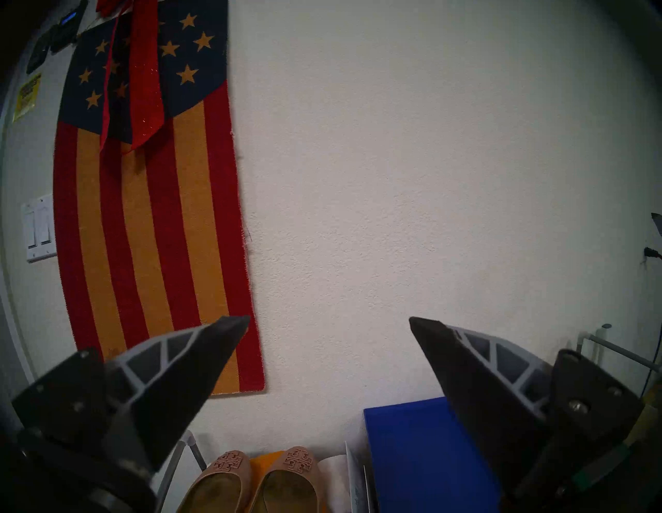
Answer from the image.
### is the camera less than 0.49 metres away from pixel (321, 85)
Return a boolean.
true

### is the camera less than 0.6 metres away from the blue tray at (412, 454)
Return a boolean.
true

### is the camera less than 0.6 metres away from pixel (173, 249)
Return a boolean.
true

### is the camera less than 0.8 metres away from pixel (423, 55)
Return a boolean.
true

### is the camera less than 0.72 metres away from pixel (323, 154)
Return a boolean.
true

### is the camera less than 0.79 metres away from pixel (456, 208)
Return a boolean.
true

